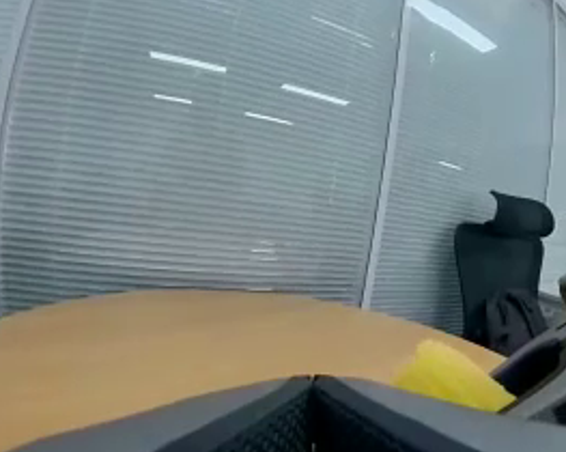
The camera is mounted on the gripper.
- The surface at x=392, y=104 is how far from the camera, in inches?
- The surface at x=392, y=104 sits about 38.2 in away.
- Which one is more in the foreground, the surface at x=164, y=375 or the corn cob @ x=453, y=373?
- Should be the corn cob @ x=453, y=373.
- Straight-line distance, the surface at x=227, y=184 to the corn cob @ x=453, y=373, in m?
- They're about 0.743 m apart.
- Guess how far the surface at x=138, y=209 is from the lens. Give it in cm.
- The camera is 77.9 cm from the surface at x=138, y=209.
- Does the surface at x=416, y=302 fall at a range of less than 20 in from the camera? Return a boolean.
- false
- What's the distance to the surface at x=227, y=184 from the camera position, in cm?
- The camera is 84.4 cm from the surface at x=227, y=184.
